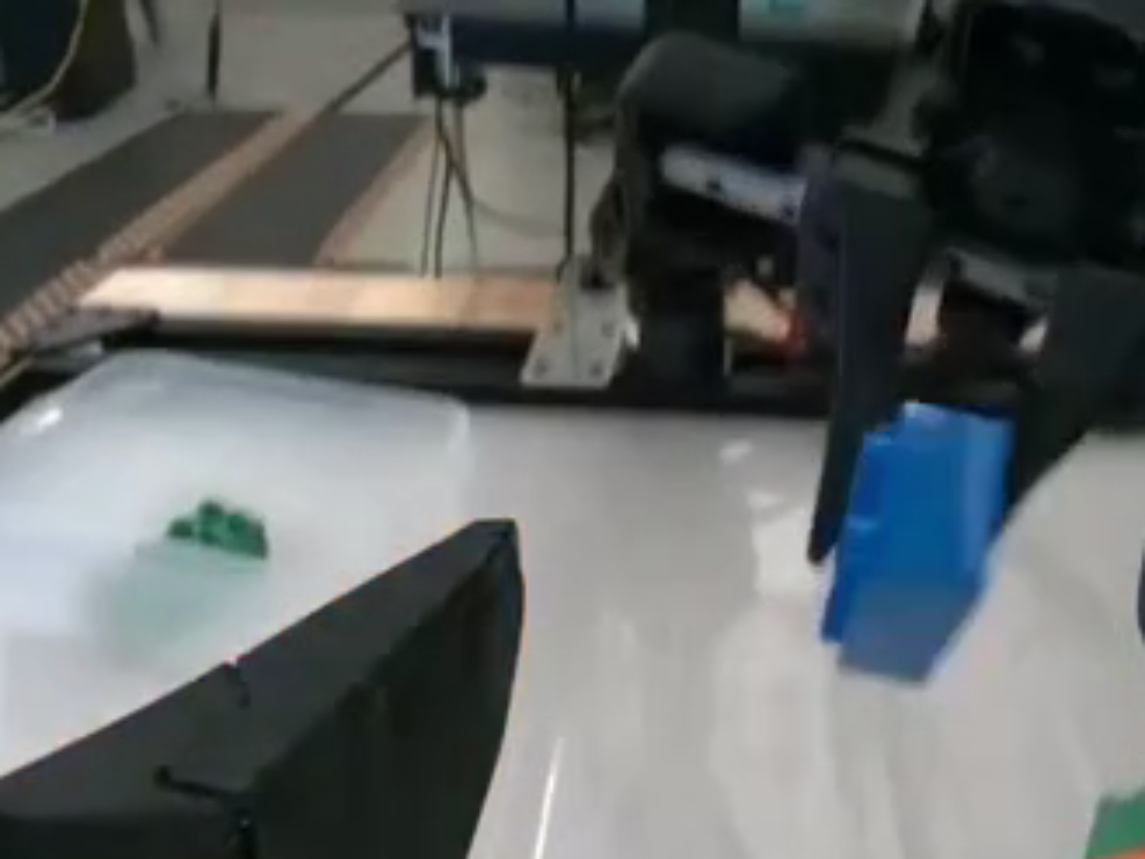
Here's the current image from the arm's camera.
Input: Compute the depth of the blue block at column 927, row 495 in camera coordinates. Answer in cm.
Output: Roughly 18.8 cm
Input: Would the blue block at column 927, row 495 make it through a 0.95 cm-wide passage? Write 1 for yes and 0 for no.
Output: 0
